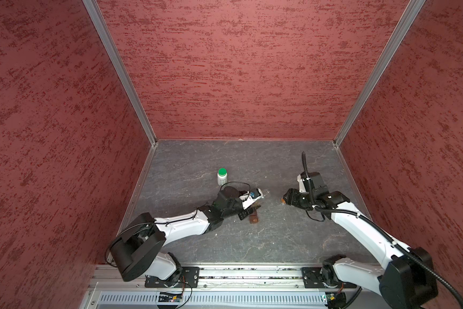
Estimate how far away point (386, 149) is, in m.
0.870
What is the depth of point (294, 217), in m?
0.922
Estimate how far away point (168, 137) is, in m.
1.276
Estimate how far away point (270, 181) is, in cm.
105.4
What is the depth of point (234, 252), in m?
0.827
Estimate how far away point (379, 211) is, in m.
0.916
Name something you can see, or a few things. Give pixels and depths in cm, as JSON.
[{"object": "brown weekly pill organizer", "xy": [253, 218], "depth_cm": 90.1}, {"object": "white slotted cable duct", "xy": [194, 297], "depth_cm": 72.7}]
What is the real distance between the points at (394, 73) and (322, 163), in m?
0.529
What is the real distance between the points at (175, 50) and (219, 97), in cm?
29.1
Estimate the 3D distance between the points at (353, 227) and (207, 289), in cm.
57.3
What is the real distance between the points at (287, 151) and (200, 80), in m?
0.638
